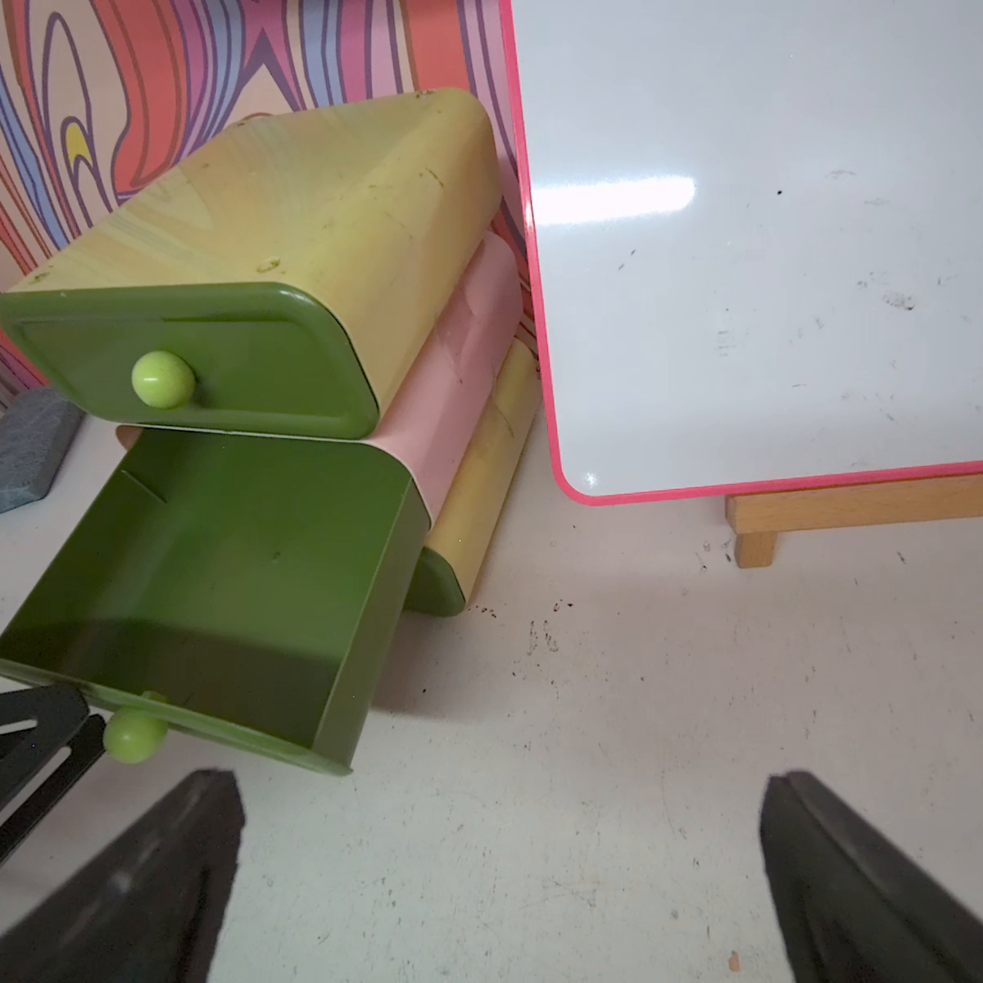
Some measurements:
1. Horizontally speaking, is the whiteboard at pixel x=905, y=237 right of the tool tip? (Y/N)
Y
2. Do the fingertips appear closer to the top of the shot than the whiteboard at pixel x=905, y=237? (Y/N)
N
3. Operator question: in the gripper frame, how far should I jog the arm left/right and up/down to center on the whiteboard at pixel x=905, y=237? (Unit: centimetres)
right: 19.7 centimetres, then up: 7.1 centimetres
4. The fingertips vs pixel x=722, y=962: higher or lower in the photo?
higher
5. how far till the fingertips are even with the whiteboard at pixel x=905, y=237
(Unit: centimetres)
roughly 24.0 centimetres
